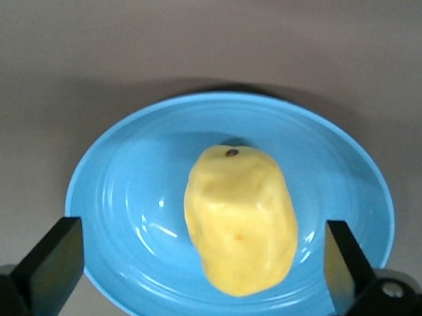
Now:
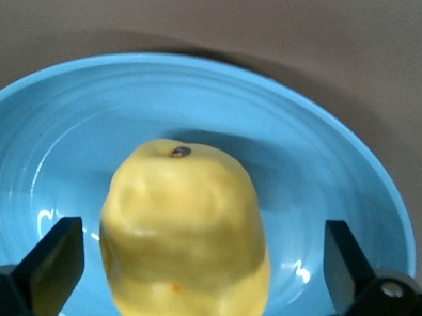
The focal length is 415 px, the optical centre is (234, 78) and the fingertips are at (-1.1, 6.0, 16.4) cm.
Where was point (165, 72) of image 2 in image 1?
[213, 102]
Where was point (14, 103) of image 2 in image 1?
[115, 136]
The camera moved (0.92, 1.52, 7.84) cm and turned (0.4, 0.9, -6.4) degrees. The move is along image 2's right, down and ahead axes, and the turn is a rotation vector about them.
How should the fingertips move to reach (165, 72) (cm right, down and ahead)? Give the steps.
In image 1: (213, 102)
Lens distortion: small
Corrected for the turn = (213, 102) rotated by (-0.4, -0.9, 6.4) degrees = (204, 102)
Parallax in x = 204 - 165 = 39 px
Pixels from centre = 204 - 234 = -30 px
Depth = (focal length * move right - pixels from centre * move ahead) / parallax = (415 * 0.92 - (-30) * 7.84) / 39 = (381.8 - (-235.2)) / 39 = 617 / 39 = 15.8 cm
Right of the camera = (x - centre x) * depth / focal length = (165 - 234) * 15.8 / 415 = -2.6 cm
Down from the camera = (y - centre y) * depth / focal length = (72 - 78) * 15.8 / 415 = -0.2 cm
Offset = (right, down, depth) - fingertips = (-2.6, -0.2, 15.8) - (-1.1, 6.0, 16.4) = (-1.5, -6.2, -0.6) cm
Between the fingers? no
